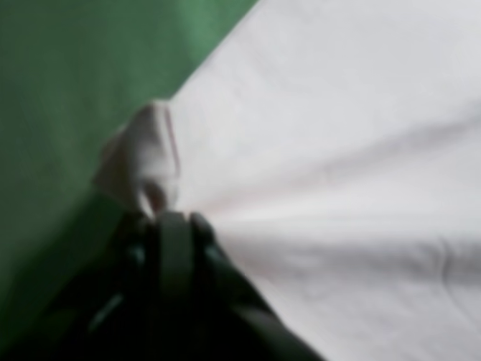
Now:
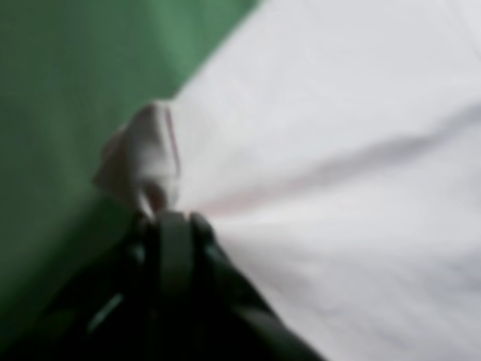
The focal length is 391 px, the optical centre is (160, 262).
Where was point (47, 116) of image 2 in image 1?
[42, 94]
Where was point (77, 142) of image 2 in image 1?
[75, 123]
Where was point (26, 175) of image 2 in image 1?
[18, 160]
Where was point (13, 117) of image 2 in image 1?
[3, 94]
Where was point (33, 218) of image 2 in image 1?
[26, 209]
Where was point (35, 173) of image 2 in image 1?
[28, 158]
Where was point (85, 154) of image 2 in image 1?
[84, 137]
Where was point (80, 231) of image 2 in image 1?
[78, 225]
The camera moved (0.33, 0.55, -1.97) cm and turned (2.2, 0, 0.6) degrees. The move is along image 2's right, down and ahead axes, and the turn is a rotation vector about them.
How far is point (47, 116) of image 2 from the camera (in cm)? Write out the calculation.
Same point in image 1: (42, 94)
Lens distortion: small
Without the rotation = (42, 94) rotated by (-2.2, 0, -0.6) degrees = (42, 113)
Parallax in x = 42 − 47 = -5 px, too small to triangulate
Depth by eye ≈ 19.5 cm
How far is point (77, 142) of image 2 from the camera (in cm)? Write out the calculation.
Same point in image 1: (75, 123)
Lens distortion: small
Without the rotation = (75, 123) rotated by (-2.2, 0, -0.6) degrees = (75, 141)
Parallax in x = 75 − 77 = -2 px, too small to triangulate
Depth by eye ≈ 19.7 cm
